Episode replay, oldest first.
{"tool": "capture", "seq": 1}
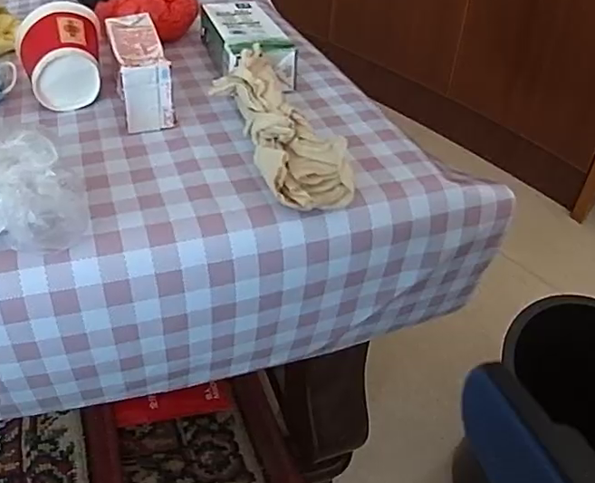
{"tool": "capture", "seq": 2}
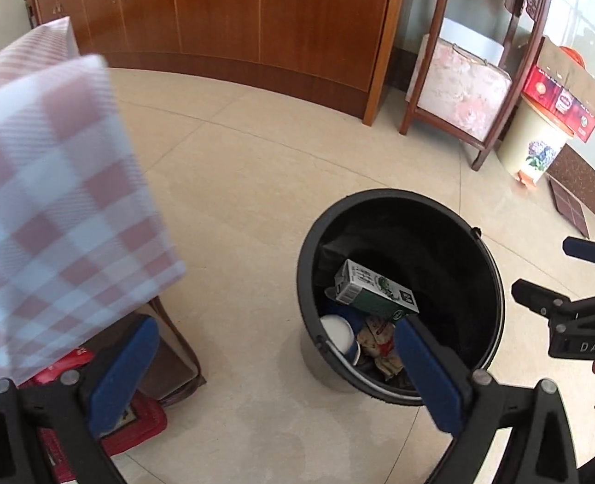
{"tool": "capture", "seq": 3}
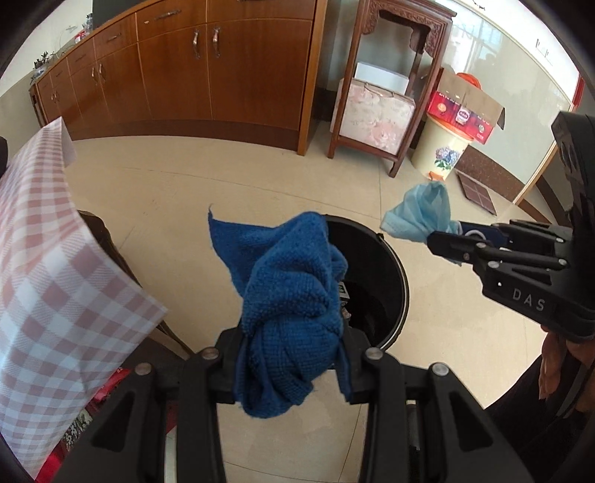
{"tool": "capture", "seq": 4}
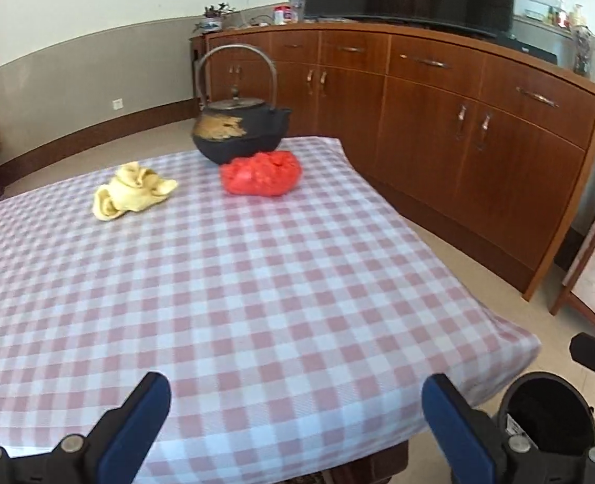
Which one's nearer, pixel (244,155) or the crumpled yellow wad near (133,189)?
the crumpled yellow wad near (133,189)
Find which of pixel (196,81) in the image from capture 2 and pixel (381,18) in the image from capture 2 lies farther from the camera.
pixel (196,81) in the image from capture 2
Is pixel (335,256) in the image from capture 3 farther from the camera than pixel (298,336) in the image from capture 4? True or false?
false
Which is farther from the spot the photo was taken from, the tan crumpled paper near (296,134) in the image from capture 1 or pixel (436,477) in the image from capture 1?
pixel (436,477) in the image from capture 1
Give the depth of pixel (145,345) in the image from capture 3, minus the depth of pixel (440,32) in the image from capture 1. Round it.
-95 cm
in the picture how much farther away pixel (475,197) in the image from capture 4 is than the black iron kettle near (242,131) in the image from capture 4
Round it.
about 55 cm
